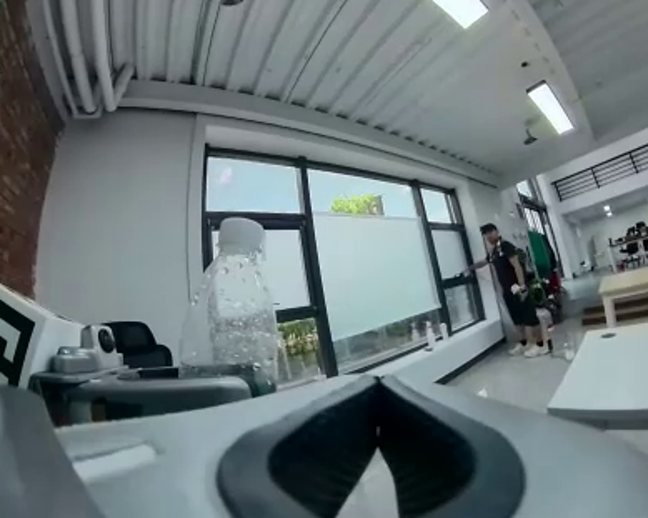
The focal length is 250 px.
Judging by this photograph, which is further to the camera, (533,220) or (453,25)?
(533,220)

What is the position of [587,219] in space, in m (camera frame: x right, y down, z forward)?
(5.057, -0.780, 3.202)

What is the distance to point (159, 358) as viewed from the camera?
1257mm

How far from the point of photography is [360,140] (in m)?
2.418

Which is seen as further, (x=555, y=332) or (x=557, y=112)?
(x=555, y=332)

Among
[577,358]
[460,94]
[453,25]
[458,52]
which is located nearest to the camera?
[577,358]

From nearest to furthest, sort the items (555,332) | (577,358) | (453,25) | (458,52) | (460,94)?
(577,358) → (453,25) → (458,52) → (460,94) → (555,332)

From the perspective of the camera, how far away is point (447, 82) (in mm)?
1834

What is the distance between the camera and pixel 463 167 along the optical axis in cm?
327.0

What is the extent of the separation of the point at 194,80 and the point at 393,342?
305.2 centimetres

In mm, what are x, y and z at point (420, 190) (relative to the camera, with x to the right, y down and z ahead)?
(1344, -979, 3291)

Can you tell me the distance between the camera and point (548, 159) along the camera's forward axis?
9.550 feet

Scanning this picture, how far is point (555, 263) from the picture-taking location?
11.627 ft

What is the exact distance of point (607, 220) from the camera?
282.4 centimetres

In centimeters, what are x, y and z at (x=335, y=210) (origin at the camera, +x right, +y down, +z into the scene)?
(11.4, -50.6, 261.5)

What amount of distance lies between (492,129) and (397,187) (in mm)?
1486

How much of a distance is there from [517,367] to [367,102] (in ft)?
10.234

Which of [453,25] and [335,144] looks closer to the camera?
[453,25]

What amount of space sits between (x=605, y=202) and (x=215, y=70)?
6141 mm

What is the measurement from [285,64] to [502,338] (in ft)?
13.400

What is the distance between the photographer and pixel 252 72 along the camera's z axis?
1.724 metres

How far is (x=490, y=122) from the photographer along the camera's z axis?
236.7 cm

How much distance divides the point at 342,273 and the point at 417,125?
187.0 centimetres
